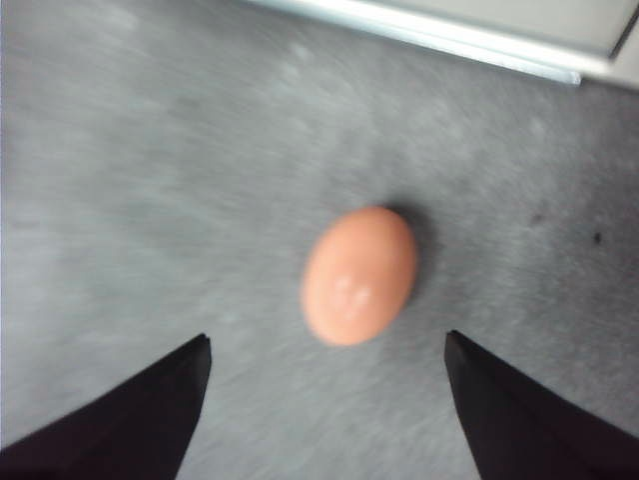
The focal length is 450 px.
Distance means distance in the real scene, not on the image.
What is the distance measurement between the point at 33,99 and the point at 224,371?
0.22 m

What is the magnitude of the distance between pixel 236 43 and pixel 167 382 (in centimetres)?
21.3

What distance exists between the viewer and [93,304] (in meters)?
0.25

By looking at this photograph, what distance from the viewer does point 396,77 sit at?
22.4cm

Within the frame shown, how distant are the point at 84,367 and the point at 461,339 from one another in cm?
21.0

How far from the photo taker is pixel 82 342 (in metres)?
0.24

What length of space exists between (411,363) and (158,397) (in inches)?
5.10

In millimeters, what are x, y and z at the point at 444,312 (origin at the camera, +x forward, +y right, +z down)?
(197, 51, 32)

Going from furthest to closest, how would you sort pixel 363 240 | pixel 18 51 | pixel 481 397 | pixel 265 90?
pixel 18 51, pixel 265 90, pixel 363 240, pixel 481 397

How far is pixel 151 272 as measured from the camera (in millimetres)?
240

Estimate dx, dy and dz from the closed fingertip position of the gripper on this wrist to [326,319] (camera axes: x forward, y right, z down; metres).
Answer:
(0.056, -0.001, 0.003)

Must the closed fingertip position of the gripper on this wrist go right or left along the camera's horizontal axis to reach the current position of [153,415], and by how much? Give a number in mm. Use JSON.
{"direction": "left", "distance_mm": 36}

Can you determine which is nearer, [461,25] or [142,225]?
[461,25]

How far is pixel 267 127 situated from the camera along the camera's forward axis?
239 millimetres

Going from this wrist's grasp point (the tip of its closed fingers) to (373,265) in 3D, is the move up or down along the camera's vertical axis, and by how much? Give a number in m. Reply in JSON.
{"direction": "up", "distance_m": 0.019}

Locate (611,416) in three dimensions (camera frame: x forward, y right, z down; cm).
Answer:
(17.4, 10.9, 6.9)

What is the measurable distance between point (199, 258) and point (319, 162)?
8.0 centimetres

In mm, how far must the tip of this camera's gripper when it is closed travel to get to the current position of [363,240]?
62

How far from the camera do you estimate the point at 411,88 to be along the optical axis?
8.70 inches

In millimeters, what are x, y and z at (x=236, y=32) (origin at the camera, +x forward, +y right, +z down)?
(256, -52, -117)

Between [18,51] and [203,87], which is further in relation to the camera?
[18,51]

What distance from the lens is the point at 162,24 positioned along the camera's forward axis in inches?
10.70

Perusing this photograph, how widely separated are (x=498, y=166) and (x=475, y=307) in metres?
0.06

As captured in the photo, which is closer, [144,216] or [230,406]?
[230,406]

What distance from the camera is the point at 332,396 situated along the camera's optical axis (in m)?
0.20

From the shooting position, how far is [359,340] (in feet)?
0.59

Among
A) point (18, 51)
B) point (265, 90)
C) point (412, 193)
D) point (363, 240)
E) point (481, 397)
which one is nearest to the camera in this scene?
point (481, 397)
